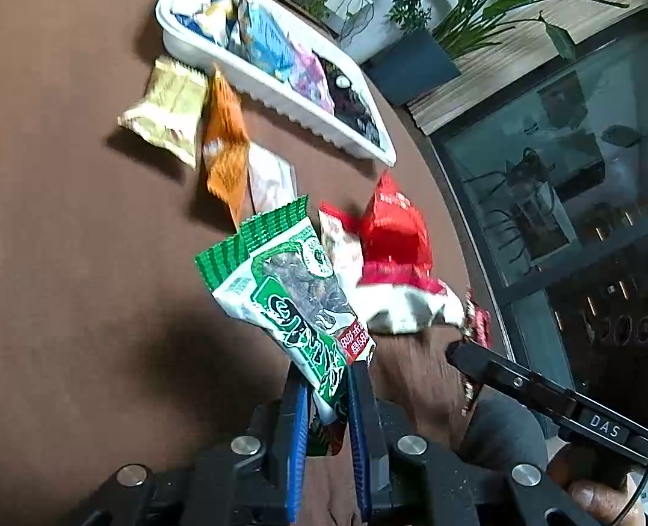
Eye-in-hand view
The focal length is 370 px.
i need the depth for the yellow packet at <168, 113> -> 14.9 cm, roughly.
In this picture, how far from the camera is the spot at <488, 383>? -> Around 19.2 cm.
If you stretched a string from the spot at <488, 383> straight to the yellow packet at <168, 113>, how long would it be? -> Approximately 22.0 cm.
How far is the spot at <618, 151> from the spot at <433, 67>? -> roughly 142.5 cm
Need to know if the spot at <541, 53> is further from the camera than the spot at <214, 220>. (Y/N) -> Y
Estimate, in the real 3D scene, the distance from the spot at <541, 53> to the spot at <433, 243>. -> About 237.1 cm apart.
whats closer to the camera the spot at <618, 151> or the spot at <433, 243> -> The spot at <433, 243>, by the look of it.
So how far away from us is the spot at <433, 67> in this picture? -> I'd estimate 188.1 cm.
